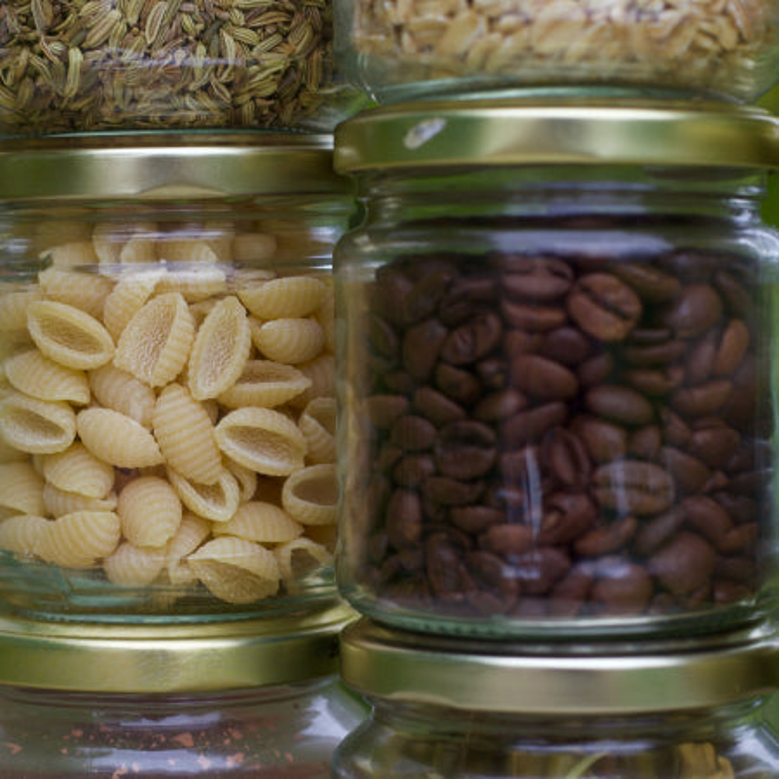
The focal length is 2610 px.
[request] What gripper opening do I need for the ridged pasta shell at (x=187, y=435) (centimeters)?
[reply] 1.0 cm
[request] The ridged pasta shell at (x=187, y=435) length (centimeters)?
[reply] 1.8 cm
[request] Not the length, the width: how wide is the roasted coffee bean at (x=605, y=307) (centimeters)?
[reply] 0.9 cm
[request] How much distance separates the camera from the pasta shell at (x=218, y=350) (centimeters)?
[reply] 44.4 cm
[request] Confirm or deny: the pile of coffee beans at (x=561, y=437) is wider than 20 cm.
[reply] no
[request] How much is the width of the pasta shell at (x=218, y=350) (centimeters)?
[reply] 0.9 cm
